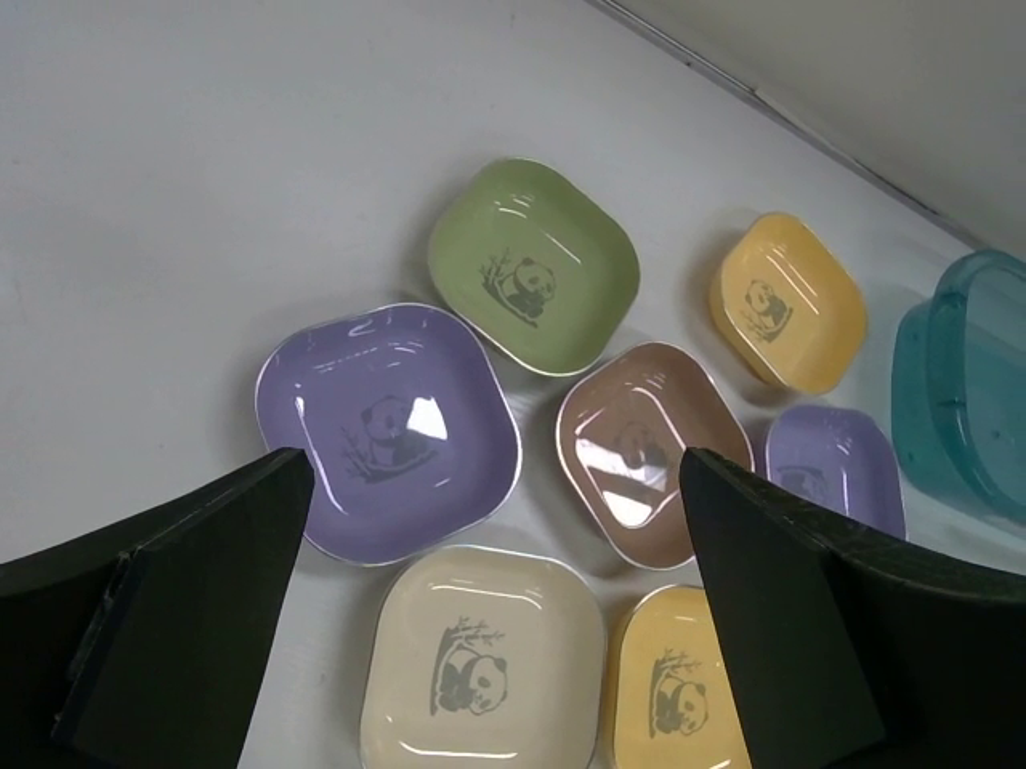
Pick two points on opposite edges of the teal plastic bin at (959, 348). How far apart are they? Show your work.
Actual size ≈ 21.9 cm
Opposite edges: (958, 260), (958, 508)
Size in pixels = 508 - 260 = 248 px
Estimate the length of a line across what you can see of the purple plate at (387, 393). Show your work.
Actual size ≈ 14.8 cm
Opposite edges: (342, 321), (437, 540)
Size in pixels = sqrt((437 - 342)^2 + (540 - 321)^2) = 239 px
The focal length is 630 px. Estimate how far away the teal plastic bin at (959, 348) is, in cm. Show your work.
Distance from the camera = focal length * actual size / size in pixels = 630 * 21.9 / 248 = 55.6 cm
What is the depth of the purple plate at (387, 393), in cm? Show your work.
Distance from the camera = focal length * actual size / size in pixels = 630 * 14.8 / 239 = 39.0 cm
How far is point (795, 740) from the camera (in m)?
0.09
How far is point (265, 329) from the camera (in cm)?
38.4
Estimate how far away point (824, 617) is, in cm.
8.2
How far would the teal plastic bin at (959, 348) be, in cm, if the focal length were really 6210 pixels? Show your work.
Distance from the camera = focal length * actual size / size in pixels = 6210 * 21.9 / 248 = 548.4 cm
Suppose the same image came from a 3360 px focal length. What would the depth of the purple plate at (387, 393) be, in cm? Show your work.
Distance from the camera = focal length * actual size / size in pixels = 3360 * 14.8 / 239 = 208.1 cm
